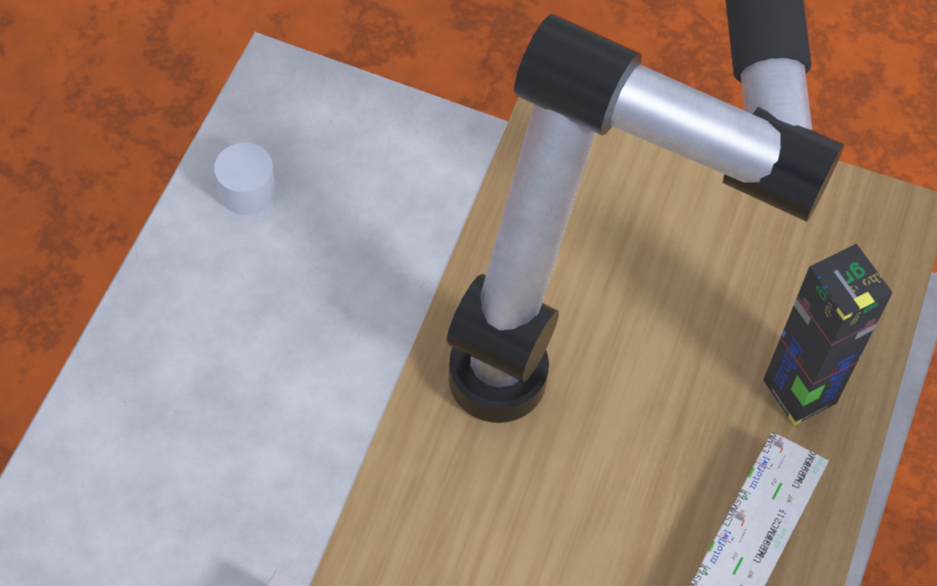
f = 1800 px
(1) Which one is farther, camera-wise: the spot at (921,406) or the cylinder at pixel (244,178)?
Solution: spot at (921,406)
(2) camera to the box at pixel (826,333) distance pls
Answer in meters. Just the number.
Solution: 1.29
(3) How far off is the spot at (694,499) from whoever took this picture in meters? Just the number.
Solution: 1.38
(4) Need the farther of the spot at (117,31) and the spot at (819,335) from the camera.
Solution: spot at (117,31)
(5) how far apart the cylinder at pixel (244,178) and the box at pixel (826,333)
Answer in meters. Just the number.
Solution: 0.49
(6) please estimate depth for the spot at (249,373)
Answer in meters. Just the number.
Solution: 1.42
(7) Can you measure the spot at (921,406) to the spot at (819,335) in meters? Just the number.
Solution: 1.17
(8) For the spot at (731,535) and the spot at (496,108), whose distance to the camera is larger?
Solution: spot at (496,108)
